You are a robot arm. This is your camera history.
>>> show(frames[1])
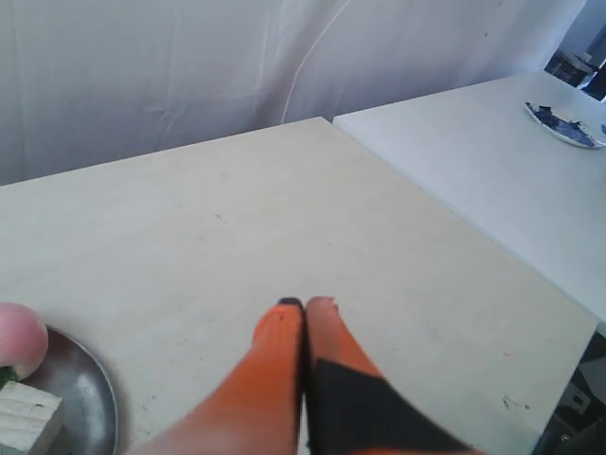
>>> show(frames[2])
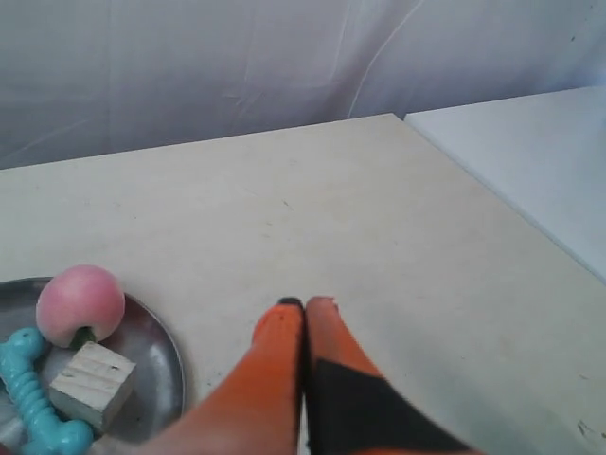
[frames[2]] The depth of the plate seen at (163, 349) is 49 cm.
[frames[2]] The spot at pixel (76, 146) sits 82 cm from the camera.
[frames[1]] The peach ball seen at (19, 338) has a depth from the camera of 44 cm.
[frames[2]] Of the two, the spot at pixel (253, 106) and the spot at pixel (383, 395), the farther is the spot at pixel (253, 106).
